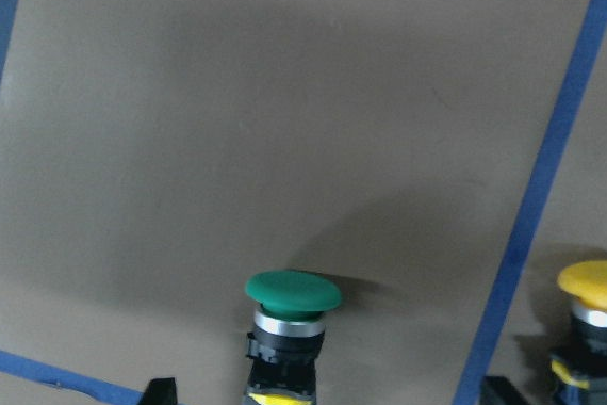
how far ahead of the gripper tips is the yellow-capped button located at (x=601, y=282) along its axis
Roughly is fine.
The yellow-capped button located at (x=601, y=282): 32 millimetres.

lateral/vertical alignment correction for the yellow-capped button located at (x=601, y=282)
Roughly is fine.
Needs 107 millimetres to the right and 25 millimetres up to point at the yellow-capped button located at (x=601, y=282).

